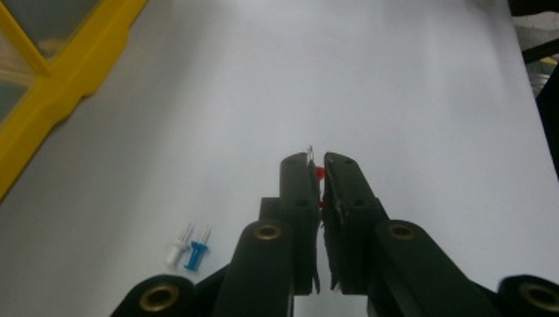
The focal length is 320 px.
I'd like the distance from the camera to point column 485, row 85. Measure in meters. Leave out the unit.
0.243
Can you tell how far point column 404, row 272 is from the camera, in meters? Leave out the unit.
0.058
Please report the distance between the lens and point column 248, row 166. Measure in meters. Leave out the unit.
0.190
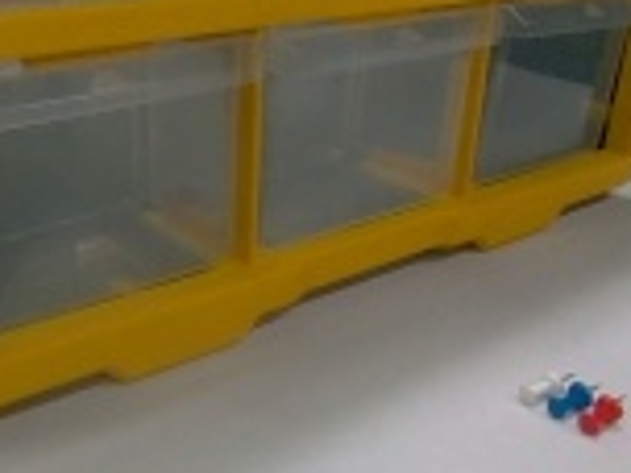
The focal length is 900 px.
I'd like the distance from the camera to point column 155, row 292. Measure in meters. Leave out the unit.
0.294
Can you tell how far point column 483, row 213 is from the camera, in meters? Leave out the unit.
0.402
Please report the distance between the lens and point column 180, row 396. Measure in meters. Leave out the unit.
0.279
